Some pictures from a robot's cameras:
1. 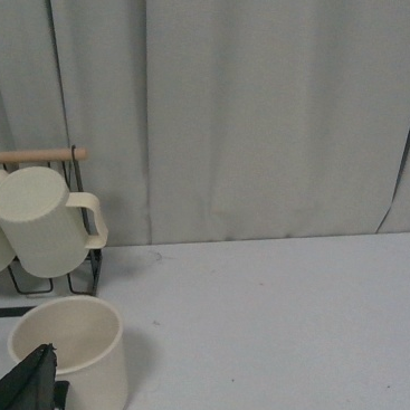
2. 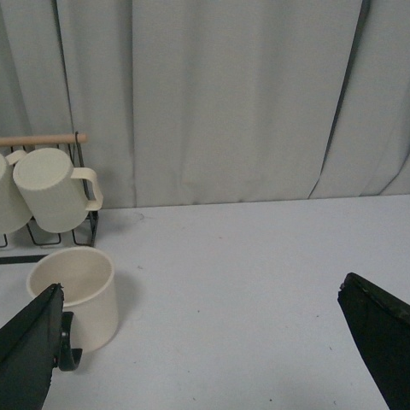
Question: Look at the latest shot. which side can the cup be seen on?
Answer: left

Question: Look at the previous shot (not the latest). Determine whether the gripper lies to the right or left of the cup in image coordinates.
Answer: right

